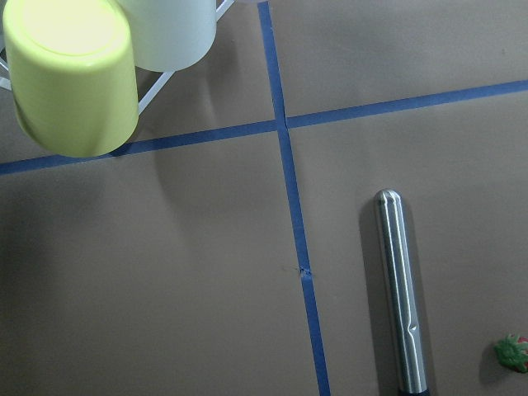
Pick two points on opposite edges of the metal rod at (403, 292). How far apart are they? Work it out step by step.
True size ≈ 2.2 cm
Opposite edges: (387, 295), (414, 291)
Size in the image = √((414 - 387)² + (295 - 291)²) = 27 px
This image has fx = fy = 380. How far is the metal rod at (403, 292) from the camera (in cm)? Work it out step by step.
Depth = focal length × true size / size in the image = 380 × 2.2 / 27 = 31.0 cm
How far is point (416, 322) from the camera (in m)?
0.325
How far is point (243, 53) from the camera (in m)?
0.335
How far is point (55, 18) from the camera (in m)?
0.184
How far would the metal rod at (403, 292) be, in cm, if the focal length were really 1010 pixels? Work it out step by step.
Depth = focal length × true size / size in the image = 1010 × 2.2 / 27 = 82.3 cm
